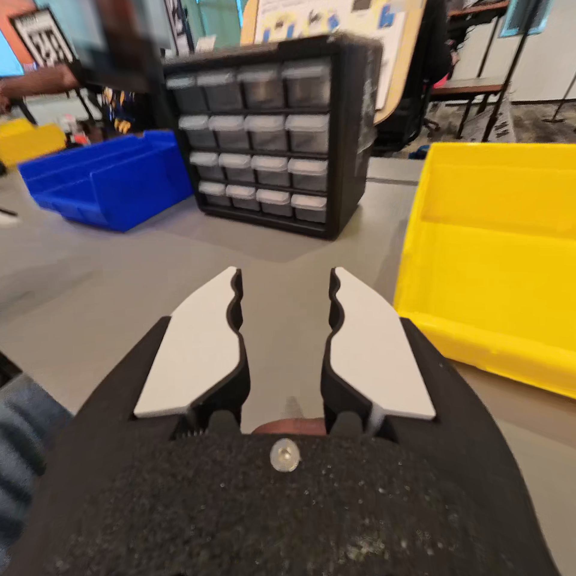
Q1. What depth does the camera see the surface at (308, 270) at in millimetres? Tell me briefly.
A1. From where the picture was taken, the surface at (308, 270) is about 311 mm away.

Q2. What is the distance between the camera and the surface at (121, 362) in millimetres? Tell me briefly.
A2. In this image, the depth of the surface at (121, 362) is roughly 73 mm.

Q3. Work out how far the surface at (308, 270) is from the surface at (82, 260). Report lengths in millimetres. Tell me briefly.
A3. The distance of the surface at (308, 270) from the surface at (82, 260) is about 341 mm.

